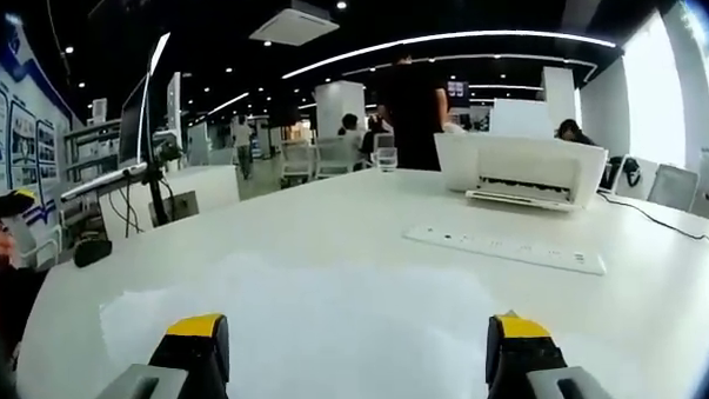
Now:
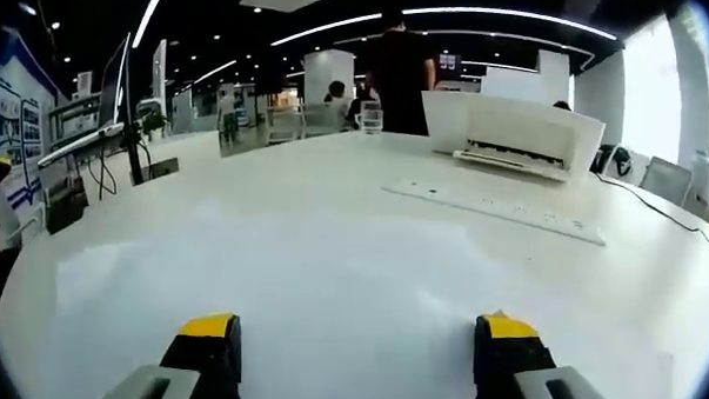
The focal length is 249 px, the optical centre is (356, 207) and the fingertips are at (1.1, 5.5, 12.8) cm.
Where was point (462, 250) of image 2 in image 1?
[471, 296]
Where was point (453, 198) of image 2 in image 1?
[465, 243]
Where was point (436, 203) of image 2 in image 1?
[450, 248]
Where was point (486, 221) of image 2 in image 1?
[495, 264]
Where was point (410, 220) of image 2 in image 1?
[423, 267]
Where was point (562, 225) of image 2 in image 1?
[565, 260]
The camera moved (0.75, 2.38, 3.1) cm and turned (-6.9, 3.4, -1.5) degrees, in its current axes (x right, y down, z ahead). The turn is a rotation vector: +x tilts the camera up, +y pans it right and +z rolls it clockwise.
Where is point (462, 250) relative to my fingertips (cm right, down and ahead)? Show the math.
Match in image 1: (471, 296)
Lens distortion: too large to triangulate
Depth ≈ 17.9 cm
Right of the camera ≈ 8.2 cm
Down from the camera ≈ 3.3 cm
From the fingertips = (right, down, depth) − fingertips = (8.2, 3.3, 17.9) − (1.1, 5.5, 12.8) = (7.1, -2.2, 5.1) cm
Between the fingers? no
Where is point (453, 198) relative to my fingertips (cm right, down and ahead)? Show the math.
Match in image 1: (465, 243)
Lens distortion: too large to triangulate
Depth ≈ 28.2 cm
Right of the camera ≈ 11.6 cm
Down from the camera ≈ -1.1 cm
From the fingertips = (right, down, depth) − fingertips = (11.6, -1.1, 28.2) − (1.1, 5.5, 12.8) = (10.5, -6.6, 15.4) cm
Between the fingers? no
